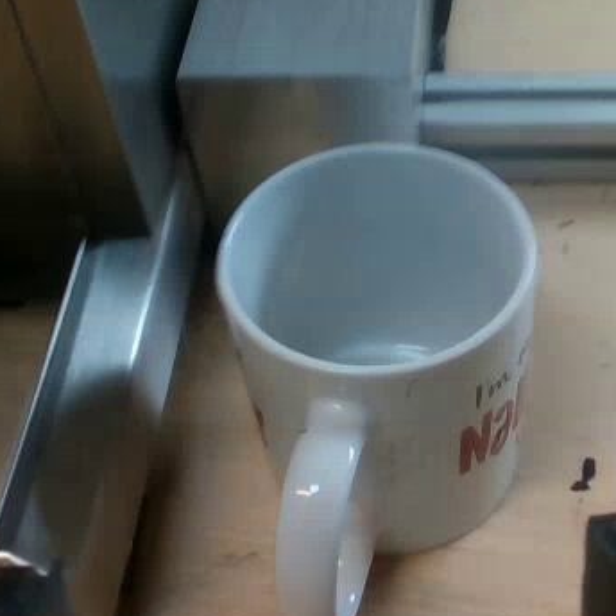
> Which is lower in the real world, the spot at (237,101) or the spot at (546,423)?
The spot at (546,423)
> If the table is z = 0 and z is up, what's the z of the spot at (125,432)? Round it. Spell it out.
Five centimetres
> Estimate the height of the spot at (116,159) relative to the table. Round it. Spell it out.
Eight centimetres
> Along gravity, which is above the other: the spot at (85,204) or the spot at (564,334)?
The spot at (85,204)
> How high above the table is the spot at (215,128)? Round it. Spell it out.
Six centimetres
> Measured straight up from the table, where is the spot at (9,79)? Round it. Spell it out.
Eleven centimetres
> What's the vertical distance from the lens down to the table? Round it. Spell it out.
Thirty centimetres
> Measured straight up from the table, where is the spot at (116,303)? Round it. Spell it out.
Five centimetres
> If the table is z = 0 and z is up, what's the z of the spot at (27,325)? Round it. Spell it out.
Six centimetres
